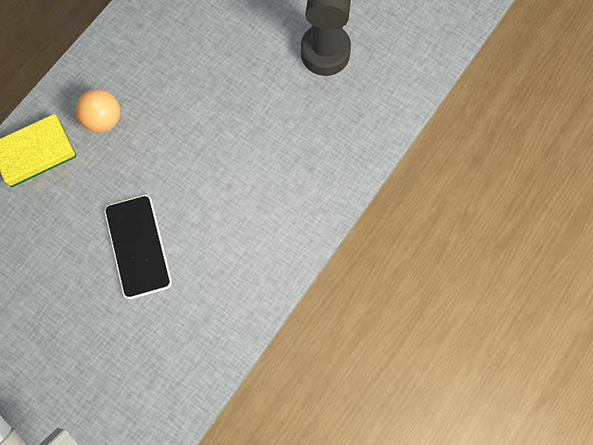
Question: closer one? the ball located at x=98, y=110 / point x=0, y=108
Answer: The ball located at x=98, y=110

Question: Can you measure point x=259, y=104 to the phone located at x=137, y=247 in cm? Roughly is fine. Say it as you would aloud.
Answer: Thirty centimetres

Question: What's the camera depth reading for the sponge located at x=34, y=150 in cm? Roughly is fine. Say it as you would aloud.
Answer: One hundred nine centimetres

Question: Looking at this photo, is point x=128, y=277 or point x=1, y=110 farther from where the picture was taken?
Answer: Point x=1, y=110

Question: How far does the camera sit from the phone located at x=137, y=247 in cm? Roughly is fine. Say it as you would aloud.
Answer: One hundred seven centimetres

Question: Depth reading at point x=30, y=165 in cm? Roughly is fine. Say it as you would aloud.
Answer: One hundred nine centimetres

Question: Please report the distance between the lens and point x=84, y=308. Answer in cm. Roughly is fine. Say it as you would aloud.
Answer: One hundred five centimetres

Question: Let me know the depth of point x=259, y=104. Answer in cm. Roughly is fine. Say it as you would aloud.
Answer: One hundred fourteen centimetres

